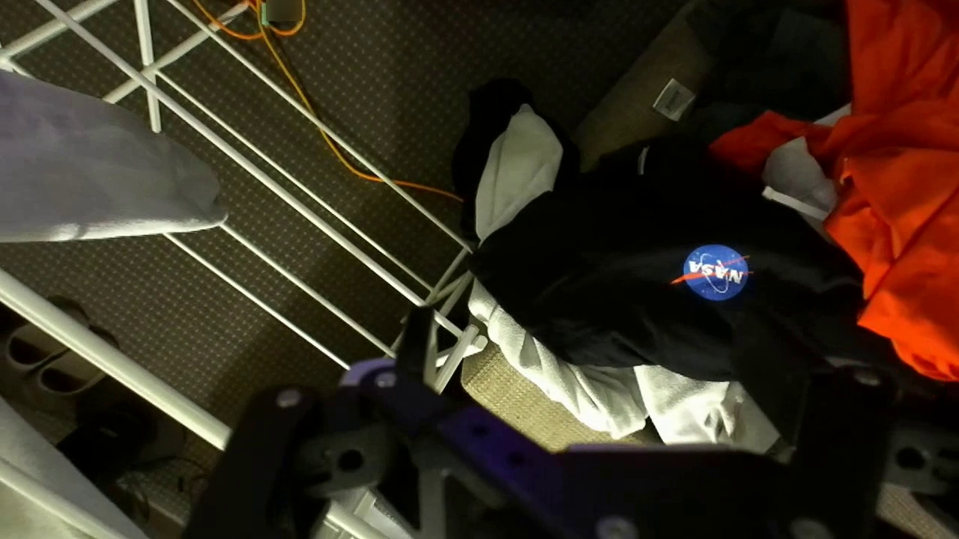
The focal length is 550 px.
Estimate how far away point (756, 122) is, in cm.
63.1
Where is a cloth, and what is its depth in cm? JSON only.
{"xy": [101, 180], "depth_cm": 54.7}
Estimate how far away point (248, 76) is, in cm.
122.3
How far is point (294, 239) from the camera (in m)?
1.347
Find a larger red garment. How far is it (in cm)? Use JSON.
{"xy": [887, 152], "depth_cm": 50.0}
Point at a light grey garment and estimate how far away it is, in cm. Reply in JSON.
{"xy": [28, 442], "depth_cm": 36.2}
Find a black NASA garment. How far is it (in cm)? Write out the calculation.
Location: (627, 266)
Endpoints: (602, 365), (754, 183)
Apparent span = sqrt((754 - 602)**2 + (365 - 183)**2) = 237 px
Actual span ~ 25.3 cm
Distance from the camera = focal length * actual span / apparent span = 550 * 25.3 / 237 = 58.7 cm
